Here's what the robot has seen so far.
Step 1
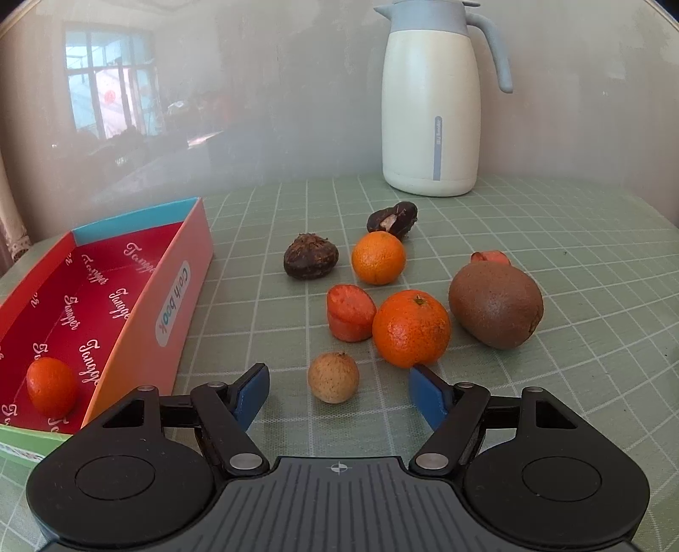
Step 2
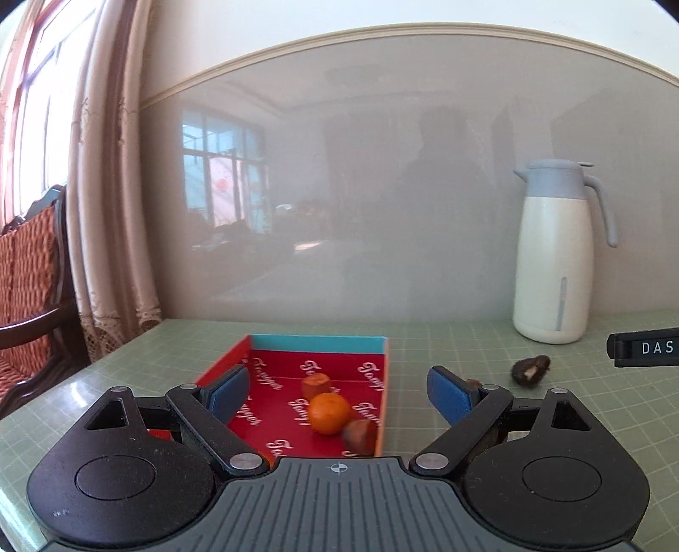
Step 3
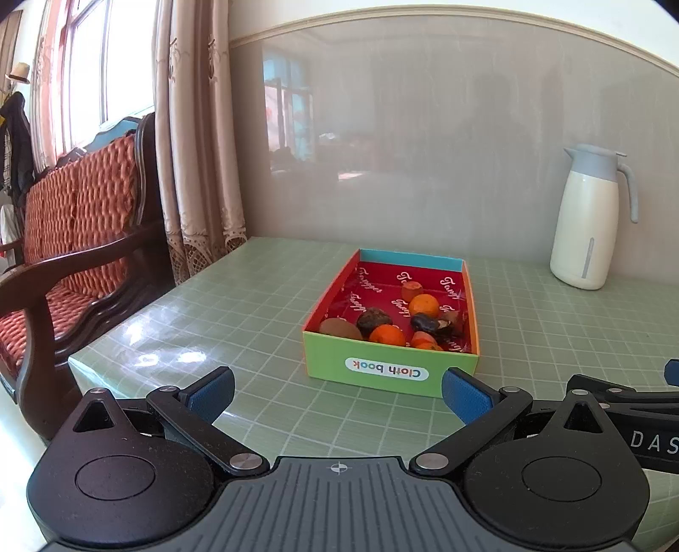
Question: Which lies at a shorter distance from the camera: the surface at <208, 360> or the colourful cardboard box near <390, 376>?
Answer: The colourful cardboard box near <390, 376>.

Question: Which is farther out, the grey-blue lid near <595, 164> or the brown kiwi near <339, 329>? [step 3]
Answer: The grey-blue lid sits farther back.

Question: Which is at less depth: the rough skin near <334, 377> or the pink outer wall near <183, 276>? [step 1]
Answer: the rough skin

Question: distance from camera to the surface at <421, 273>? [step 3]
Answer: I'd say 17.9 inches.

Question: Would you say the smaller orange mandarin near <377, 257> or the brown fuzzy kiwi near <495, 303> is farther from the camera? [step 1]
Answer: I think the smaller orange mandarin.

